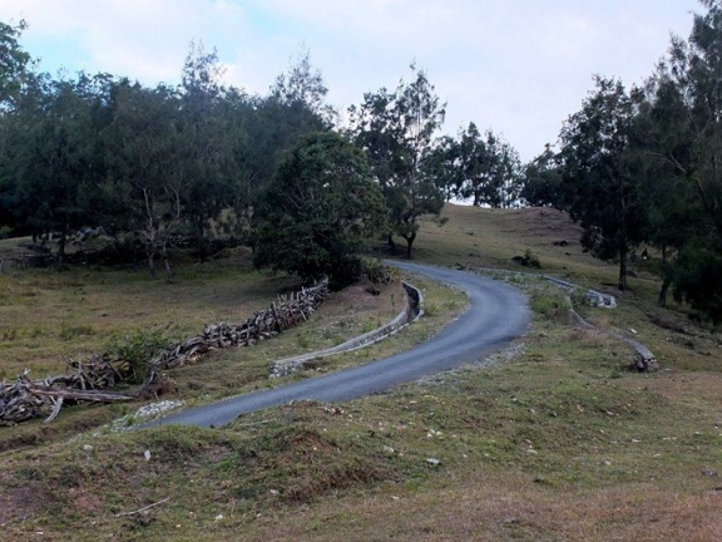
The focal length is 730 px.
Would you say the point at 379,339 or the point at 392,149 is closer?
the point at 379,339

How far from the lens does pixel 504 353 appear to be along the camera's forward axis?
21551 mm

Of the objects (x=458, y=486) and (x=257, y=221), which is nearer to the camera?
(x=458, y=486)

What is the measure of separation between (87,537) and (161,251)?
4700 cm

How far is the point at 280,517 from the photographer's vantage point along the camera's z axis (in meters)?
8.54

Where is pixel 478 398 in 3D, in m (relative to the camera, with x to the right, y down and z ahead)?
(2.23, 2.42, 13.90)

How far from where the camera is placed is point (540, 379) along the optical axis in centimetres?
1695

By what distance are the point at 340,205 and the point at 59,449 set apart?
28.5 m

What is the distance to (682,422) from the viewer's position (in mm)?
13963

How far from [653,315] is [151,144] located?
3156cm

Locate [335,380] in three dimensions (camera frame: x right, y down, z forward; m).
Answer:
(-0.60, 2.59, 17.39)

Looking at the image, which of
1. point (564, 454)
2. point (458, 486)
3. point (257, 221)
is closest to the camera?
point (458, 486)

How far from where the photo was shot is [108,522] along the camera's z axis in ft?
28.3

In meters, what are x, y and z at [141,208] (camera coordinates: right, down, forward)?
(-14.04, -3.97, 47.61)

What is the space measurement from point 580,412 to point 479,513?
647 cm

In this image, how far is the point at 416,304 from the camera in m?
33.8

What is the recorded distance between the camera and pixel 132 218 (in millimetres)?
47668

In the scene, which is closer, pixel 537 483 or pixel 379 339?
pixel 537 483

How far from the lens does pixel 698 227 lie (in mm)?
24450

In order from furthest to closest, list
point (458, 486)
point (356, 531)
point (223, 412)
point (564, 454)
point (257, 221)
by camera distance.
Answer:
point (257, 221) → point (223, 412) → point (564, 454) → point (458, 486) → point (356, 531)

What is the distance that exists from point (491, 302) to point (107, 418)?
2143 cm

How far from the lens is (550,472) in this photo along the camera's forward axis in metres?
10.4

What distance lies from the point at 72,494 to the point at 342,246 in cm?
2803
